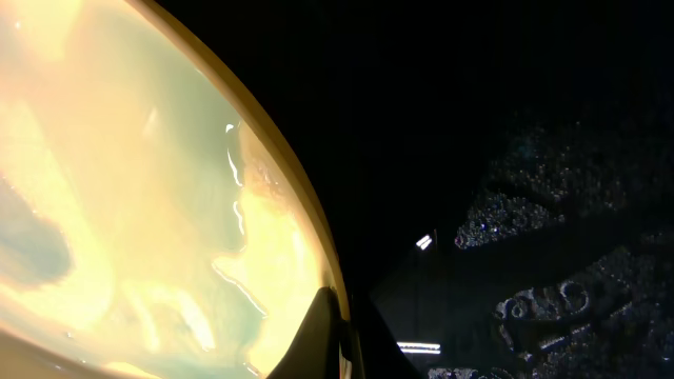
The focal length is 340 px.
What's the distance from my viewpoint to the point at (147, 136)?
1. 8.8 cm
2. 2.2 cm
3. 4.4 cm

1. 8.8 cm

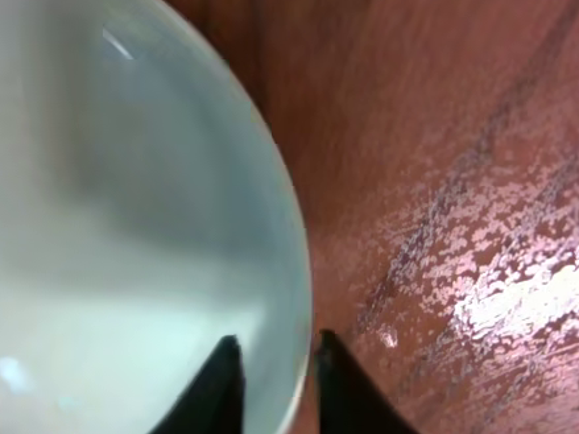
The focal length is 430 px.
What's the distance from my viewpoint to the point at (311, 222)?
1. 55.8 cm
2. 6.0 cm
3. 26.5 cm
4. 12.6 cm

4. 12.6 cm

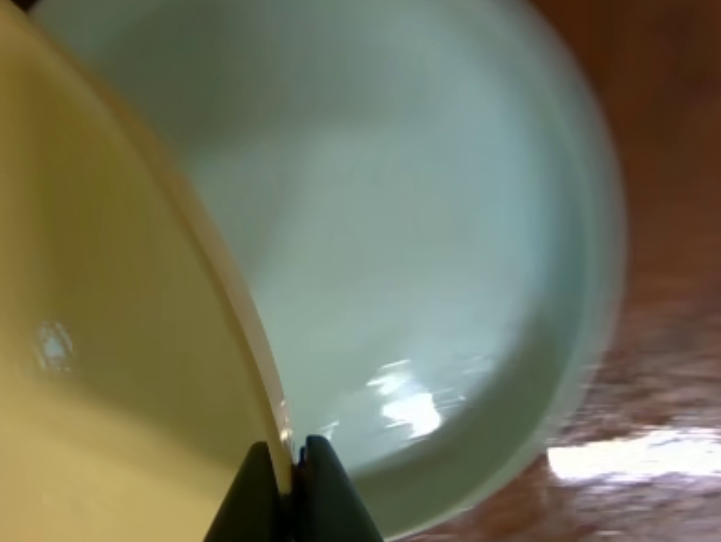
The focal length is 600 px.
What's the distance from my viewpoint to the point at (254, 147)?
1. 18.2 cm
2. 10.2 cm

1. 18.2 cm

